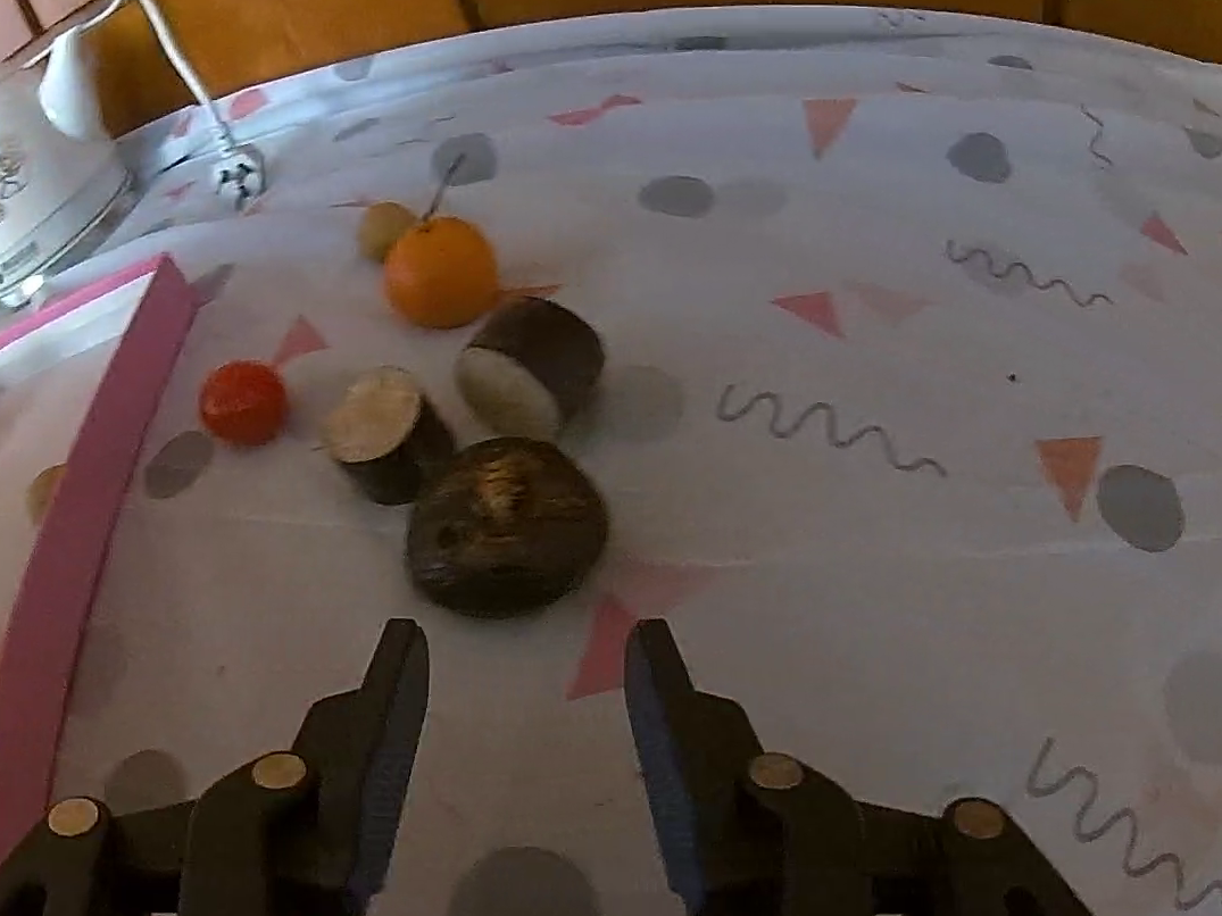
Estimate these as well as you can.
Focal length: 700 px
Someone directly behind the camera, looking where it looks, wants to face the red fruit at <240, 399>. Should they turn right or left?
Answer: Left.
Suppose the small yellow fruit at <384, 219> gets nudged to the left in the picture; would it end up more centred?
Answer: No.
Should someone behind the camera, looking the same way, grab the red fruit at <240, 399> with their right or left hand to avoid reaching across their body?
Answer: Left.
If you read the image row by row starting at the top edge, which of the orange at <441, 281> or the dark round fruit at <512, 522> comes up first?
Answer: The orange.
With y growing downward, would a filter keeping objects whose y is greater than the y of the dark round fruit at <512, 522> keep the orange at <441, 281>?
Answer: No.
To get the small yellow fruit at <384, 219> more centred, should the arm rotate the camera a bit left?
Answer: Yes.
